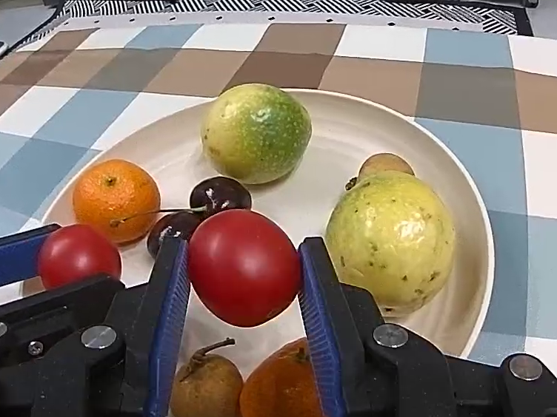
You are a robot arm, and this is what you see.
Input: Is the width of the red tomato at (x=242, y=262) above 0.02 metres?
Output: yes
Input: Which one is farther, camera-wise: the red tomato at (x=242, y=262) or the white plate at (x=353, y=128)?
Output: white plate
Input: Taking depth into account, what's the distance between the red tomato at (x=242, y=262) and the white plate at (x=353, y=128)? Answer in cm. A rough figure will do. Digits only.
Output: 14
